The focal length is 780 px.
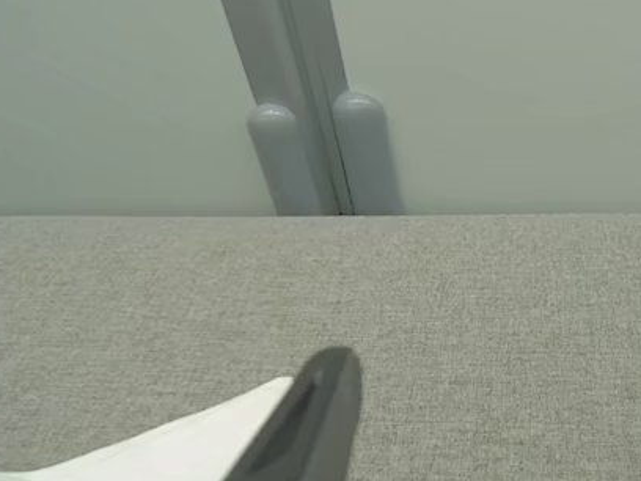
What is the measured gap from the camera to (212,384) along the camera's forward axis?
0.769ft

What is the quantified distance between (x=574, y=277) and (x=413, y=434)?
77mm

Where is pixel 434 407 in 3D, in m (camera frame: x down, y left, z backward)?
(0.047, -0.032, -0.216)

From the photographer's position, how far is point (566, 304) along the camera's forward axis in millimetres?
234

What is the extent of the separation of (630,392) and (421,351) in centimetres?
6.3

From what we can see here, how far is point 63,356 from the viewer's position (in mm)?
251

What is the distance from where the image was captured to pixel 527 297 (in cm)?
23.8

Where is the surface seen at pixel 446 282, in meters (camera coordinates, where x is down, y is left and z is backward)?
(0.013, -0.041, -0.248)

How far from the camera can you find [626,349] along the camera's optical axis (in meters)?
0.220

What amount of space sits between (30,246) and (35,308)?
0.035 metres

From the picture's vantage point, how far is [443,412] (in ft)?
0.702

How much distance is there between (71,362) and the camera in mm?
250

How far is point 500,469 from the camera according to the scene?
19.9 centimetres

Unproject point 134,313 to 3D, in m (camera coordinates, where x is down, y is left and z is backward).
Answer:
(0.023, 0.057, -0.260)

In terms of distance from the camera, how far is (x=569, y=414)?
207mm
